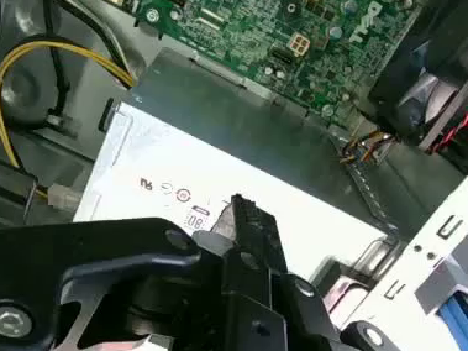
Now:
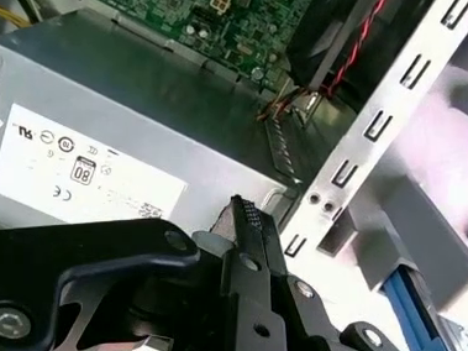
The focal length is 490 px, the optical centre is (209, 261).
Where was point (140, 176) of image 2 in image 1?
hidden
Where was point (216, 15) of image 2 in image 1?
[293, 56]
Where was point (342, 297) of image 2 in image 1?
[392, 318]
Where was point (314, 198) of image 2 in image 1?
[417, 247]
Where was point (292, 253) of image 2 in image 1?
[390, 297]
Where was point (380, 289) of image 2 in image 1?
[437, 314]
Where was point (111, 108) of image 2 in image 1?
[231, 163]
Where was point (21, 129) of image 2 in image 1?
[142, 181]
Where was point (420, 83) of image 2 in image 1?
out of view
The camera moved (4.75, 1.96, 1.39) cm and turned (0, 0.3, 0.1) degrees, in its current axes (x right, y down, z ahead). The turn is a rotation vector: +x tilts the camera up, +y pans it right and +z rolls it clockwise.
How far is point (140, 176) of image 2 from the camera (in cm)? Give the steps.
Same point in image 1: hidden, so can't triangulate
Depth by eye ≈ 21.2 cm
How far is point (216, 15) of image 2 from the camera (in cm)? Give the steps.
Same point in image 1: (293, 56)
Lens distortion: small
With the camera's turn undone = (293, 56) rotated by (0, -0.3, -0.1) degrees = (290, 56)
Parallax in x = 290 − 216 = 74 px
Pixels from centre = 290 − 209 = 81 px
Depth = (focal length × move right − pixels from centre × move ahead) / parallax = (490 × 4.75 − 81 × 1.39) / 74 = (2327.5 − 112.59) / 74 = 2214.91 / 74 = 29.9 cm
